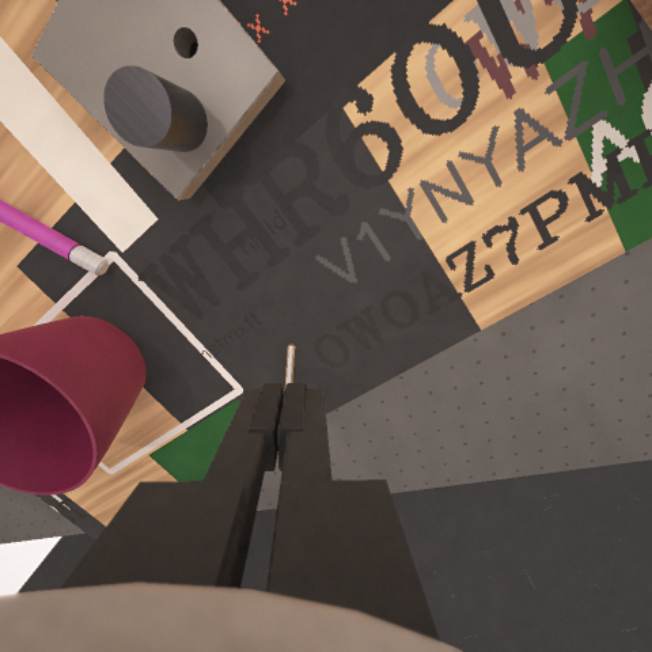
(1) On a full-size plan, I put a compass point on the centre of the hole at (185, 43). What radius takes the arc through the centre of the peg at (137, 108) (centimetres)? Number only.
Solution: 2.2
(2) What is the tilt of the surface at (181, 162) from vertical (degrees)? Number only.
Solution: 90
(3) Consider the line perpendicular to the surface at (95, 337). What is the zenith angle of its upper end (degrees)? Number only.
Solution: 79
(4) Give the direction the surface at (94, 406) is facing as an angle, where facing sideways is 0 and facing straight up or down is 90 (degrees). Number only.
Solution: 7
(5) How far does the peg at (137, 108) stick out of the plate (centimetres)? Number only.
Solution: 2.6
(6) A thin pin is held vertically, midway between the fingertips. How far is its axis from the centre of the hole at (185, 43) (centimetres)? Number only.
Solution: 12.2
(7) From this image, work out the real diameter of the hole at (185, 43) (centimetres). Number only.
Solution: 0.8
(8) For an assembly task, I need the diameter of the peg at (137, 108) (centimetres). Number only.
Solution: 1.9
